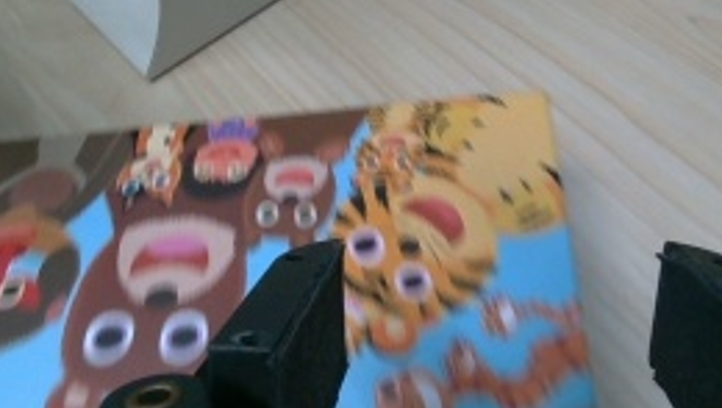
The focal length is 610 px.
Tell me the distance from the viewpoint to pixel (509, 31). In inches, please.
Answer:
8.7
Tell me the distance from the viewpoint to pixel (231, 76). In inches, please.
Answer:
9.4
Tell me the distance from the viewpoint to pixel (387, 18). In inches, please.
Answer:
9.5
Tell me the distance from the viewpoint to pixel (259, 373). In inches, please.
Answer:
2.6
